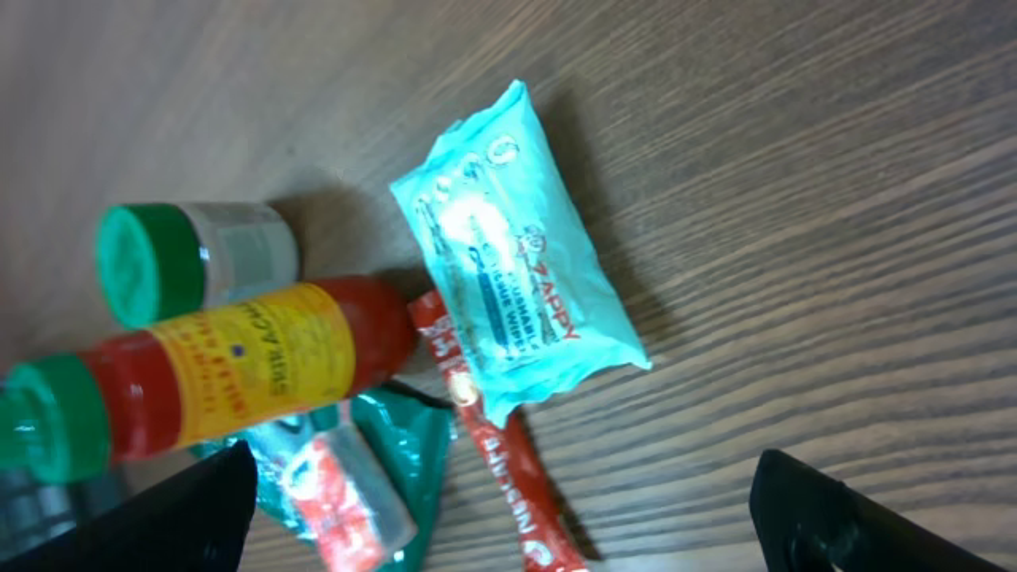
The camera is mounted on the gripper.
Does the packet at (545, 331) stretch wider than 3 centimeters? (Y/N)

Y.

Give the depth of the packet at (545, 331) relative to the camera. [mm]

Around 192 millimeters.

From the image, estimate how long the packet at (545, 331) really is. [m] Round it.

Around 0.12 meters.

